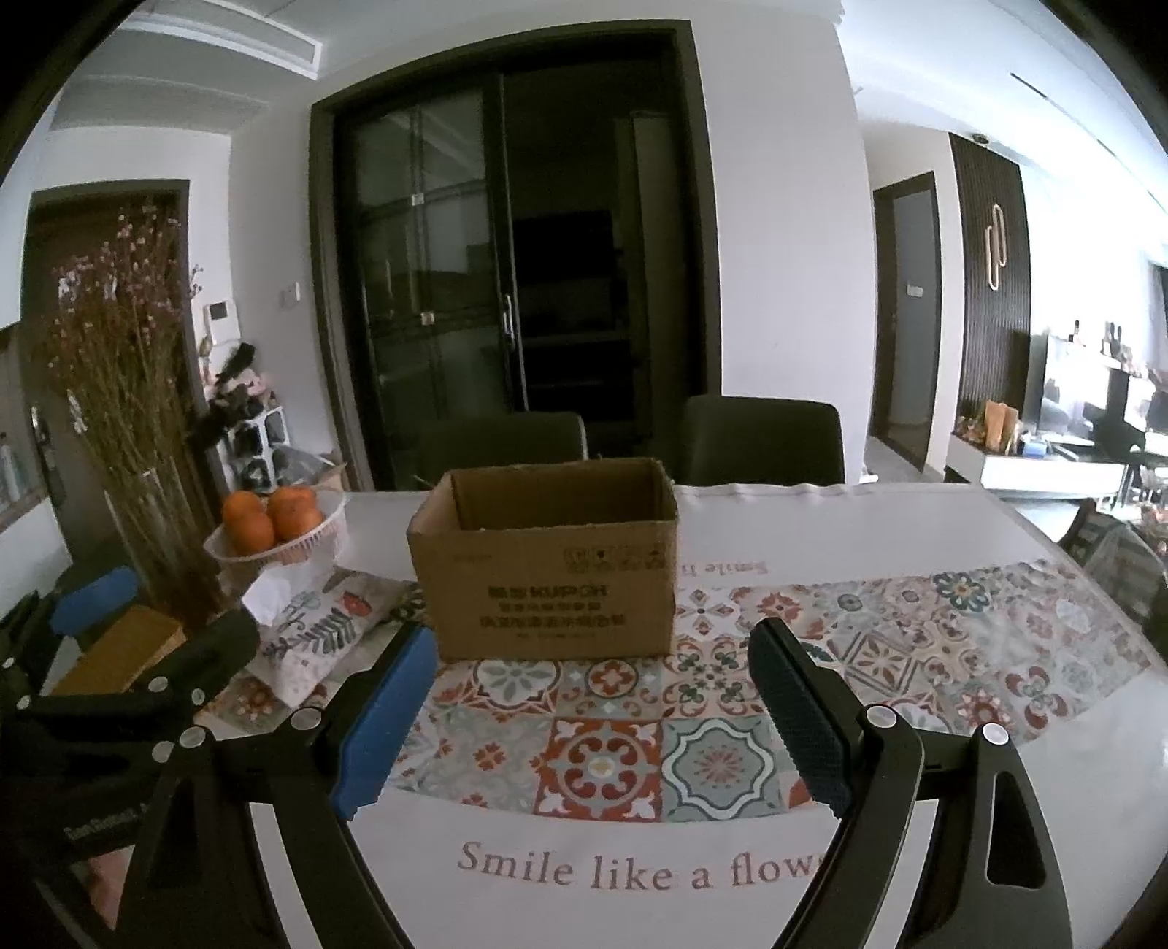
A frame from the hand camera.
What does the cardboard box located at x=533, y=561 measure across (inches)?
8.8 inches
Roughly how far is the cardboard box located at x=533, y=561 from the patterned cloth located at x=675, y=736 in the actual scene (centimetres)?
18.7 centimetres
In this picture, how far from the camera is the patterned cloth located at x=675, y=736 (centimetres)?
32.8 centimetres
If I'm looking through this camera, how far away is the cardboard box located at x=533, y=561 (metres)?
0.366 metres
